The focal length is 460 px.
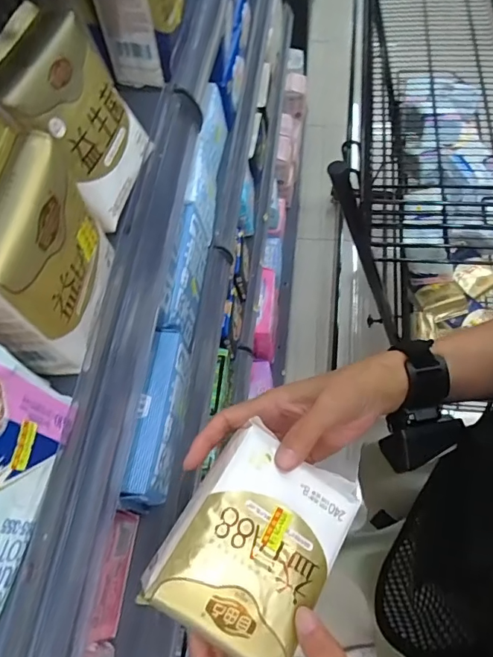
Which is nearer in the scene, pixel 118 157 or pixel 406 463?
pixel 118 157

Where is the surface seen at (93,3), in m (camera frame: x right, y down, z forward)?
(-0.114, -0.245, 0.343)

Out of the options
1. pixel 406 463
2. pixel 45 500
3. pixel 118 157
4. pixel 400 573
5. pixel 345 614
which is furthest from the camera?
pixel 345 614

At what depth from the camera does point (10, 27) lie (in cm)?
27.4

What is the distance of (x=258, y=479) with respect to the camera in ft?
0.948

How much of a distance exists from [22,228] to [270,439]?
0.190 m

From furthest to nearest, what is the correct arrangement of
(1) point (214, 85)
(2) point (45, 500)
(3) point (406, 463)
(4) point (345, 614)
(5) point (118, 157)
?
(4) point (345, 614)
(1) point (214, 85)
(3) point (406, 463)
(5) point (118, 157)
(2) point (45, 500)

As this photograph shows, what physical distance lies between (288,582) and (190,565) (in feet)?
0.188

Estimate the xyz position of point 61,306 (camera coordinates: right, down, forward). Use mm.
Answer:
(-93, -12, 248)

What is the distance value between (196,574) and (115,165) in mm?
256

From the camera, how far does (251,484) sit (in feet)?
0.941

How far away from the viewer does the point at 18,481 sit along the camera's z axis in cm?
23.3

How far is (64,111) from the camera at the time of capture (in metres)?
0.276

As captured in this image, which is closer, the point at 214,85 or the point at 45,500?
the point at 45,500

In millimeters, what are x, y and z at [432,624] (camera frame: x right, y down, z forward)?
(138, 216, 345)

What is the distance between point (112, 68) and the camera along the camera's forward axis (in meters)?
0.392

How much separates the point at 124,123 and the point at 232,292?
0.538 m

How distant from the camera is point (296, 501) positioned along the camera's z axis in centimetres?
29.0

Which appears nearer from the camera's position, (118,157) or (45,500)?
(45,500)

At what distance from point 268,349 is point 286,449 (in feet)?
2.876

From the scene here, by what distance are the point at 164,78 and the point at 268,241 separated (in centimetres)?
93.3

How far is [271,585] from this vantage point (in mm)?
272

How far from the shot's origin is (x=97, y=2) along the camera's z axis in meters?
0.342
